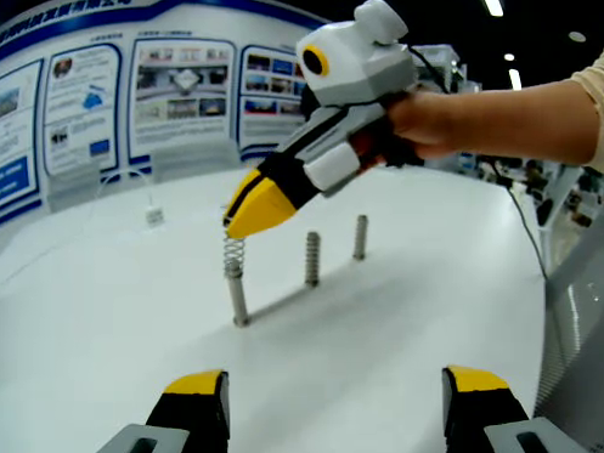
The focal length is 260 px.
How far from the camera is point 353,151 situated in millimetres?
152

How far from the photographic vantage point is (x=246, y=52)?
2.02 meters

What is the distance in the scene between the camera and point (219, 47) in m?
1.83

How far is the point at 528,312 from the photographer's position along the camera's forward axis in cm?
19.8

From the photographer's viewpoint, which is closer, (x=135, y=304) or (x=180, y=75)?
(x=135, y=304)

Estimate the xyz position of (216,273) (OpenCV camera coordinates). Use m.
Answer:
(-0.103, 0.055, 0.295)

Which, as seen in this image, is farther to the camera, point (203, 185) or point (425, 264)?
point (203, 185)

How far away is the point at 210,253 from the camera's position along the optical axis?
1.135 ft

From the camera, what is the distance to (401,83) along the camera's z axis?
15.1 cm

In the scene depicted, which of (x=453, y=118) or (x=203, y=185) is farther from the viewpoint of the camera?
(x=203, y=185)

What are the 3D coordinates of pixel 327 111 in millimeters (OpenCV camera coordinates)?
(19, -98, 202)

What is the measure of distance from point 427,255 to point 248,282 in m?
0.25

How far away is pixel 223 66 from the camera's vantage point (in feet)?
6.33

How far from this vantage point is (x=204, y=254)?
0.34 metres

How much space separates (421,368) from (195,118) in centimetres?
231.3

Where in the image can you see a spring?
[232, 256]

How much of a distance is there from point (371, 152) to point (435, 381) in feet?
0.56

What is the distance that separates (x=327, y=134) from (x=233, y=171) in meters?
1.01
